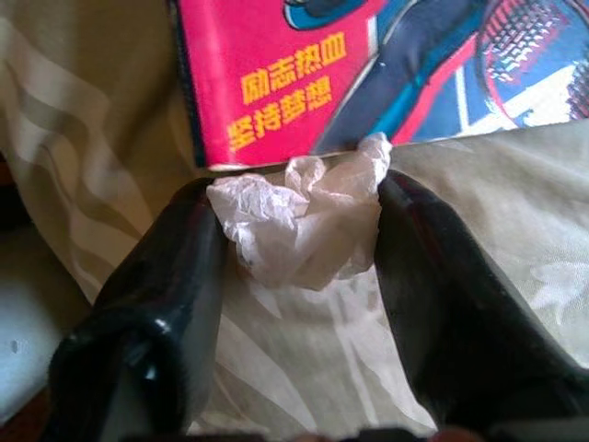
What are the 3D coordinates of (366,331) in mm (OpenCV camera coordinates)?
(22, 34, 109)

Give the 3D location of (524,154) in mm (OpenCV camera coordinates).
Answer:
(66, -17, 105)

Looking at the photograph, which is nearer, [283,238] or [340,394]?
[283,238]

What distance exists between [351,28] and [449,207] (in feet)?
0.16

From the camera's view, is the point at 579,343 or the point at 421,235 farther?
the point at 579,343

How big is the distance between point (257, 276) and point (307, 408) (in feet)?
0.16

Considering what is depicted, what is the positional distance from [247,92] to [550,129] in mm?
87

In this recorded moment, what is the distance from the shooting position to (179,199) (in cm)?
8.4

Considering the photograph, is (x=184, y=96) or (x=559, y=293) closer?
(x=184, y=96)

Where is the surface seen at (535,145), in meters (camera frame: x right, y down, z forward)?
(0.069, -0.020, 0.105)

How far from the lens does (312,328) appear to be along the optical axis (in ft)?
0.35

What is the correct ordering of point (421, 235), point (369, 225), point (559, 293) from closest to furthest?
point (421, 235) < point (369, 225) < point (559, 293)

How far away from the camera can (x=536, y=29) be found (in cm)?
9.6

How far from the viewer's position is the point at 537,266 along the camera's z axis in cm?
11.0

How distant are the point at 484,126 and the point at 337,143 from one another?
4.2 centimetres

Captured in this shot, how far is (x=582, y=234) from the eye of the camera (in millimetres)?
108

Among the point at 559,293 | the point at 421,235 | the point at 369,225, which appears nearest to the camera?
the point at 421,235

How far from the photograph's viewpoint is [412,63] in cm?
9.3

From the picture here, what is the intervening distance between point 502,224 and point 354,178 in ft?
0.17

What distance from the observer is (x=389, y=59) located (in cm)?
9.2

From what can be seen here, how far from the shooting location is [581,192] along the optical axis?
104 mm

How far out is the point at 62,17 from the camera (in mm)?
86

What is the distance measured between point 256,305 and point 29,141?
0.246ft
